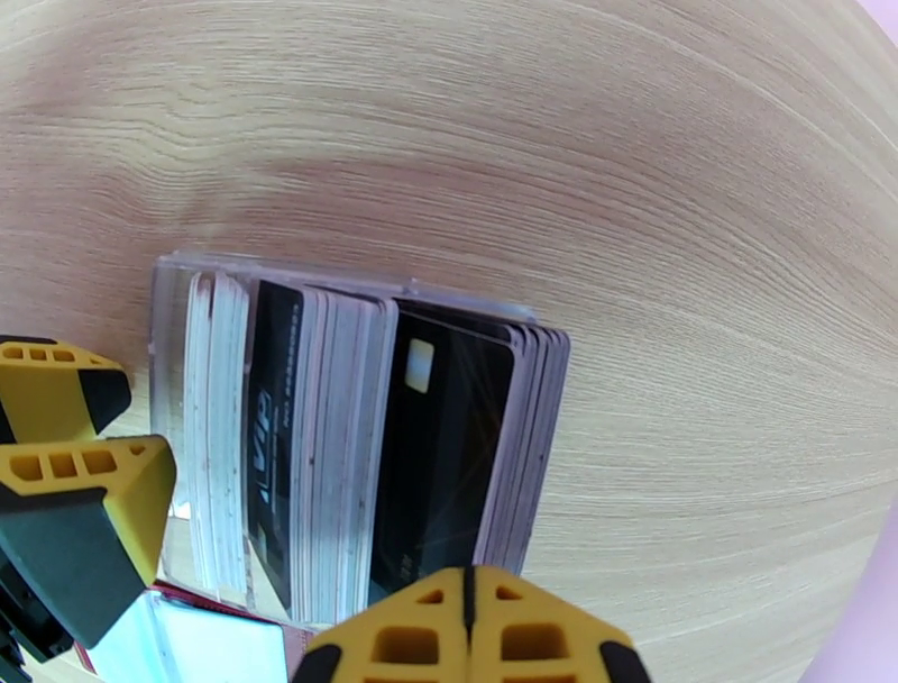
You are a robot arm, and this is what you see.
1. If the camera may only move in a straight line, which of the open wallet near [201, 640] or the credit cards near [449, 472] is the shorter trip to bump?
the credit cards
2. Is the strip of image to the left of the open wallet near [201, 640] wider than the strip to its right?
no
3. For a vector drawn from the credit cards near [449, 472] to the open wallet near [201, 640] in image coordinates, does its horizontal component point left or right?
left
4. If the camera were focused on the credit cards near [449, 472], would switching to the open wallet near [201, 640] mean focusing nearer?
no
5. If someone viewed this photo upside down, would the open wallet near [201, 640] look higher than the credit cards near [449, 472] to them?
yes
